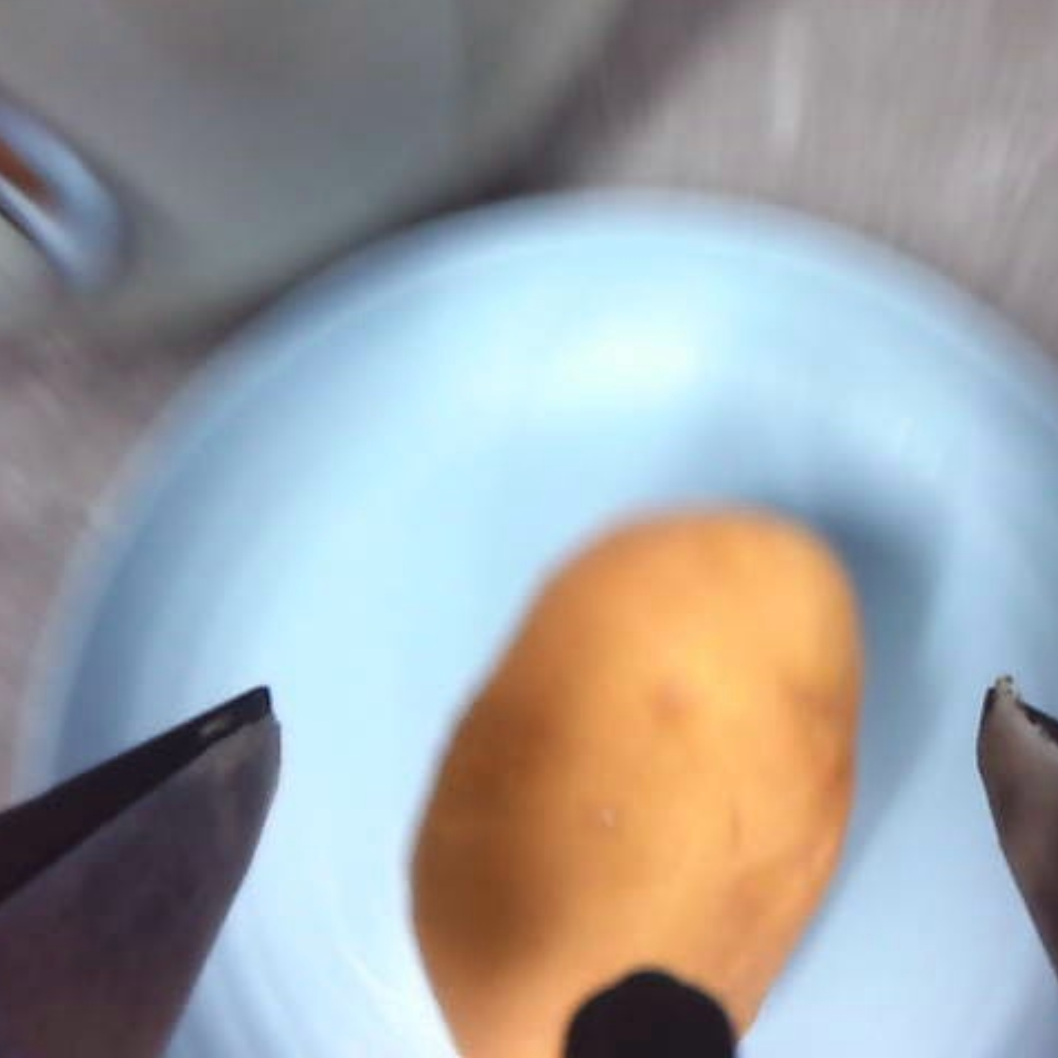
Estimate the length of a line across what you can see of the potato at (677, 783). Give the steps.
Real span ≈ 5.9 cm
Edges: (434, 783), (854, 783)
Apparent span = 854 - 434 = 420 px
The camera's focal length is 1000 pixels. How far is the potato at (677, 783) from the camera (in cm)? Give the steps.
Distance from the camera = focal length * real span / apparent span = 1000 * 5.9 / 420 = 14.0 cm
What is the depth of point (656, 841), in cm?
12.8
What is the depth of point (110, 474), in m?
0.215
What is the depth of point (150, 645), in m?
0.192
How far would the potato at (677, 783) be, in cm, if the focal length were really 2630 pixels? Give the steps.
Distance from the camera = focal length * real span / apparent span = 2630 * 5.9 / 420 = 36.9 cm
